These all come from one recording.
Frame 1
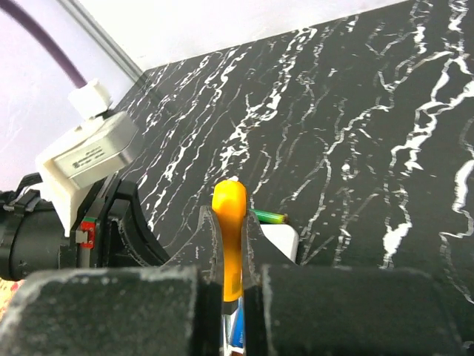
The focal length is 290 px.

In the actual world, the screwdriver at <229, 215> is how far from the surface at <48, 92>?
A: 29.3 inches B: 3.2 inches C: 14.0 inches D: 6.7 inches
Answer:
A
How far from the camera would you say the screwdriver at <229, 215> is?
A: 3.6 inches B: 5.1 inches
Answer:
B
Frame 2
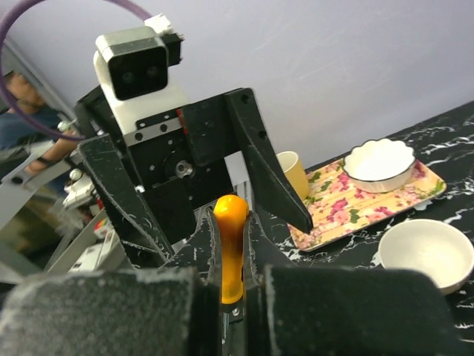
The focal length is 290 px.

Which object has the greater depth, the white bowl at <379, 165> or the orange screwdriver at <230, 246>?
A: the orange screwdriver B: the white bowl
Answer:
B
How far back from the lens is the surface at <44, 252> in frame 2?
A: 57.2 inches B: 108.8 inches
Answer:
B
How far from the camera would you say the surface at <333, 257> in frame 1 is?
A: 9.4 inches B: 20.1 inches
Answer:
A
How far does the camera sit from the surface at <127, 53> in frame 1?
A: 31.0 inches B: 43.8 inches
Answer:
A
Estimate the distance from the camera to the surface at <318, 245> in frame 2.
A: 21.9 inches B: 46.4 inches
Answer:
A
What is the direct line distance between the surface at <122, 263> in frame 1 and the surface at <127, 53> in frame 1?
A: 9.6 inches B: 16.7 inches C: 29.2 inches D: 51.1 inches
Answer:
C
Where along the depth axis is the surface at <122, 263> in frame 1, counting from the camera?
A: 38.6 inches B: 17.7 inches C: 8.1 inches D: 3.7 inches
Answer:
C
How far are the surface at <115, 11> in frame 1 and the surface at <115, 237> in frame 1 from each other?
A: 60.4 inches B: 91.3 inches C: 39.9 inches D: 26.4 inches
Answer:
D
